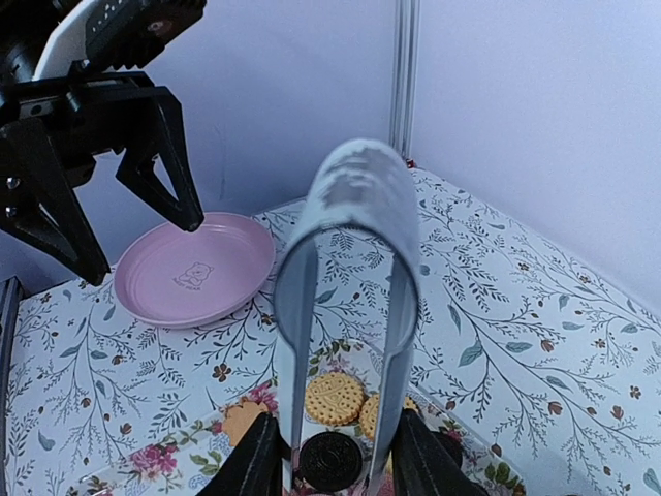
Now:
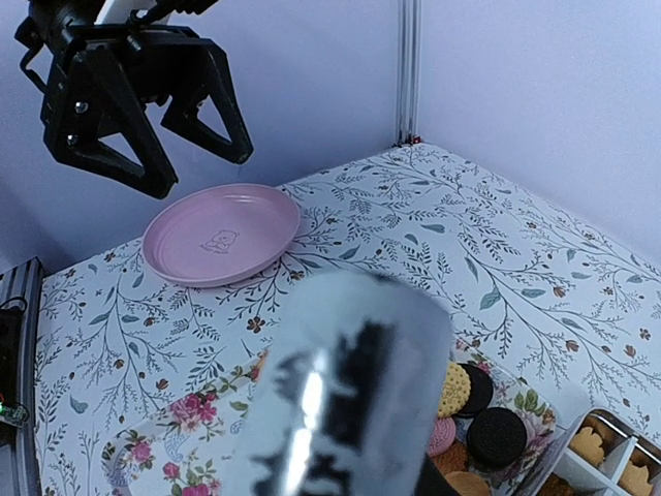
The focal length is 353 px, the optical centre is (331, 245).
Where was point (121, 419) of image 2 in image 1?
[85, 460]
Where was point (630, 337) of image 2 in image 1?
[619, 396]
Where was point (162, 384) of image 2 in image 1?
[126, 429]
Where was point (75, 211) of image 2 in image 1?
hidden
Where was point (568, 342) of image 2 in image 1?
[551, 404]
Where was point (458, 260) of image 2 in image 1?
[440, 308]
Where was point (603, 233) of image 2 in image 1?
[600, 274]
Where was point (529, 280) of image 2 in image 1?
[515, 332]
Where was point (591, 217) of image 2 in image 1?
[588, 256]
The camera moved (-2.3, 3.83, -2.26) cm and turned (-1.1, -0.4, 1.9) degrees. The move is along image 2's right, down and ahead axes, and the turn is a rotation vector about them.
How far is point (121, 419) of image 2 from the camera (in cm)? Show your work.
In image 1: (85, 460)
Lens distortion: too large to triangulate
Estimated depth: about 23.6 cm
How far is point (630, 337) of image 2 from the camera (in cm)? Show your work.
In image 1: (619, 396)
Lens distortion: too large to triangulate
Estimated depth: about 26.7 cm
